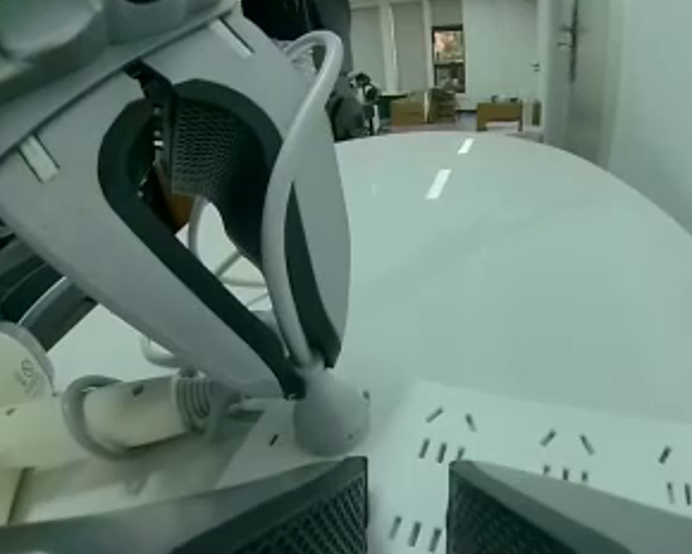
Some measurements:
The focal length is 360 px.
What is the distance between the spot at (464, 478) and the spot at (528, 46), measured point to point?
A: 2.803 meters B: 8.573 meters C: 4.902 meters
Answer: C
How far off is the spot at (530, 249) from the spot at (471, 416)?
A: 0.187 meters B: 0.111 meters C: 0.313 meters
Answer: A
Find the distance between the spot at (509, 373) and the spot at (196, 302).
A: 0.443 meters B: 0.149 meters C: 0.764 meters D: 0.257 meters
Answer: B
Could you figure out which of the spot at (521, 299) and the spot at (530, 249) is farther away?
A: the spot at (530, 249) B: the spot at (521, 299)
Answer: A
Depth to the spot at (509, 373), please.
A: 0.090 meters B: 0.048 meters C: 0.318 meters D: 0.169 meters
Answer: D
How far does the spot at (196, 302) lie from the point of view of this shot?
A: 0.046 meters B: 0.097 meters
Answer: B
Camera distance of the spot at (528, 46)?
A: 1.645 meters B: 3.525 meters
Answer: B
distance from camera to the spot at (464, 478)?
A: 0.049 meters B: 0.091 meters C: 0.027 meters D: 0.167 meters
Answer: B
